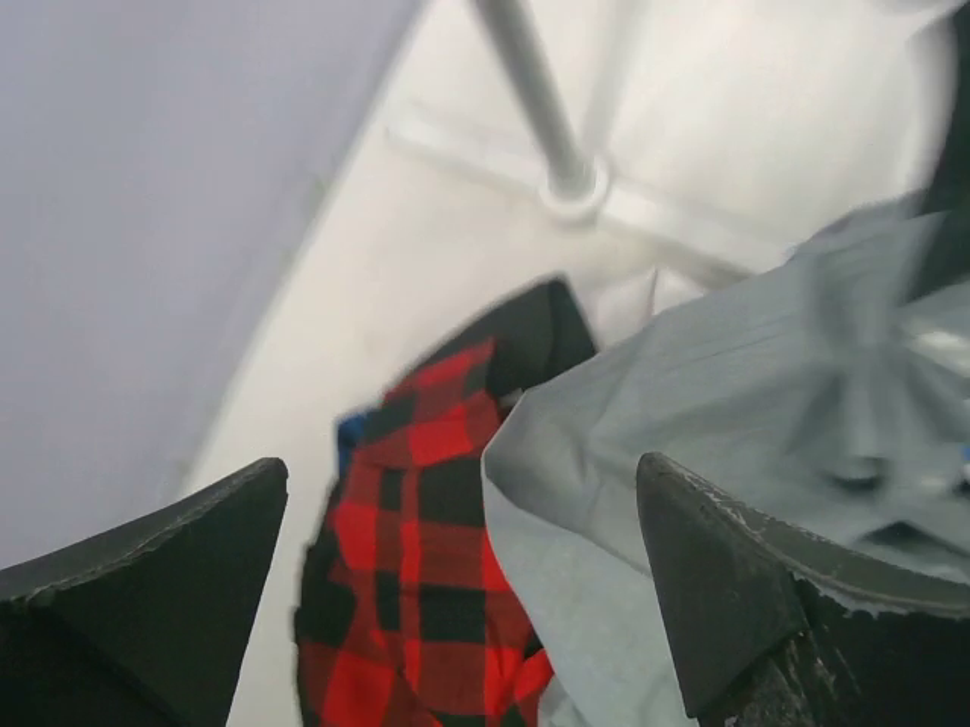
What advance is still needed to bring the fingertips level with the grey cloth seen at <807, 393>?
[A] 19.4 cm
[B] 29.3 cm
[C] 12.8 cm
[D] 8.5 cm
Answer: [D]
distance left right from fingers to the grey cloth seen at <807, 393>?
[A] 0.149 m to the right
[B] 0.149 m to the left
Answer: [A]
